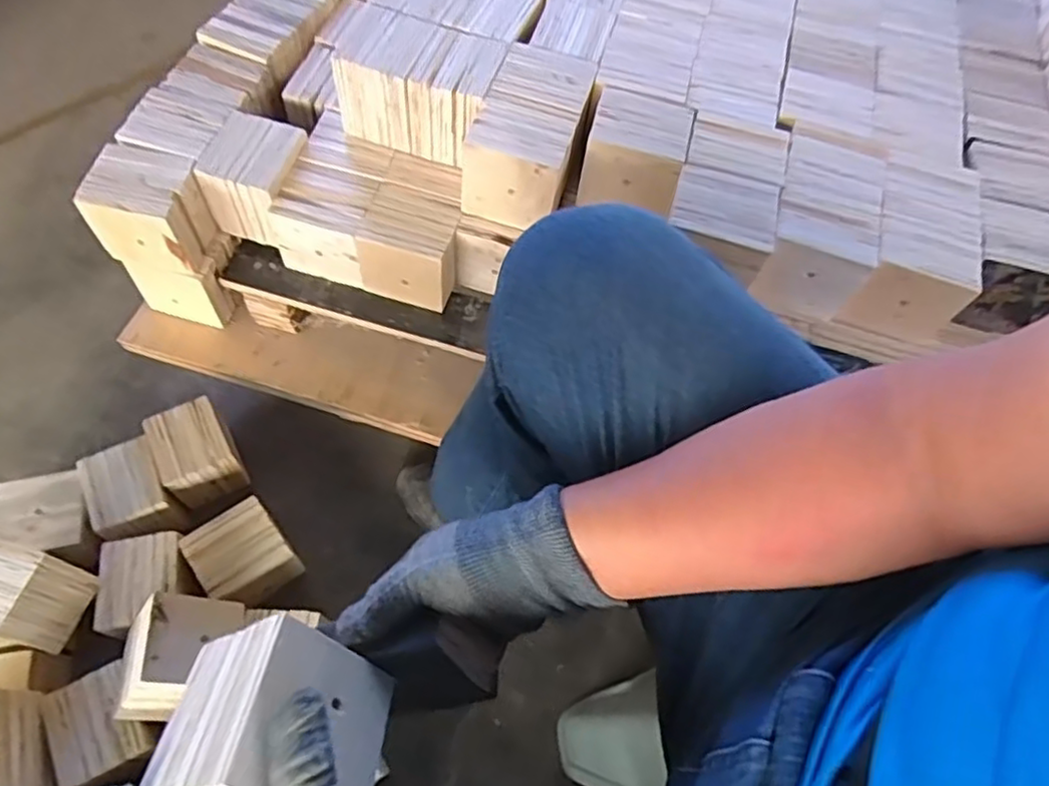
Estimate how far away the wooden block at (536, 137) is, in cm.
67.9
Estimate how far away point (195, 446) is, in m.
0.788
